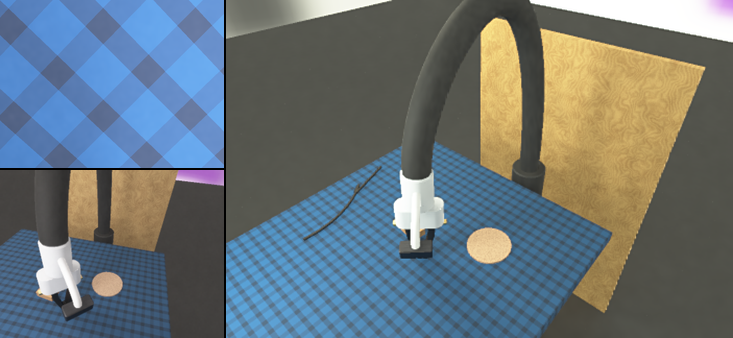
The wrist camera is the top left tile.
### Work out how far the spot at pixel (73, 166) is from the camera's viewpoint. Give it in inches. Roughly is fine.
5 in

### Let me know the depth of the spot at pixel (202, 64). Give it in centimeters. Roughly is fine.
12 cm

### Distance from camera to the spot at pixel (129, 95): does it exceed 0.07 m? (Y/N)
Y

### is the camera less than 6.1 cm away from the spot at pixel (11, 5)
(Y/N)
N

